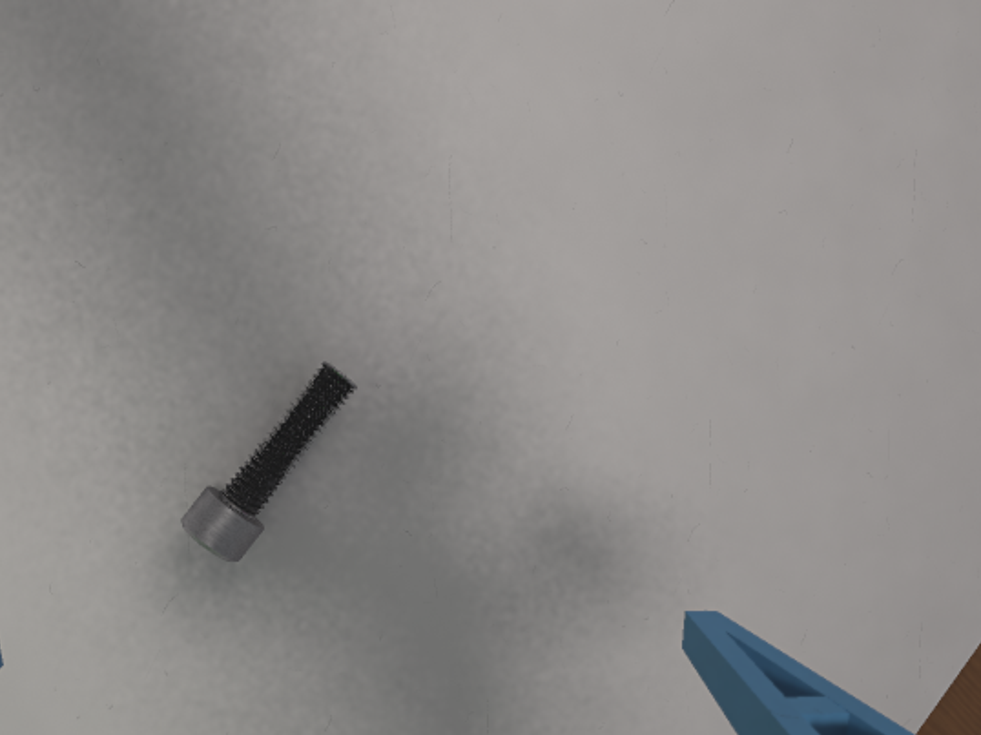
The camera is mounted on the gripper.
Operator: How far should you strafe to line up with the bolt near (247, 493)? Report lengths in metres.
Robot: Left by 0.056 metres.
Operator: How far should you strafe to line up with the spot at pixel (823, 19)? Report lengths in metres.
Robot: Right by 0.232 metres.
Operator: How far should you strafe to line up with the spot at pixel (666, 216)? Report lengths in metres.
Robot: Right by 0.145 metres.
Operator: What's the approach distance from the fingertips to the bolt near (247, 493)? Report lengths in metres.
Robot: 0.194 metres.
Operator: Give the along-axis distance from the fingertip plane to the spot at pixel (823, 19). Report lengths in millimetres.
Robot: 323 millimetres.
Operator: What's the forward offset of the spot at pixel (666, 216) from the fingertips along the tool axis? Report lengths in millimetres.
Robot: 284 millimetres.
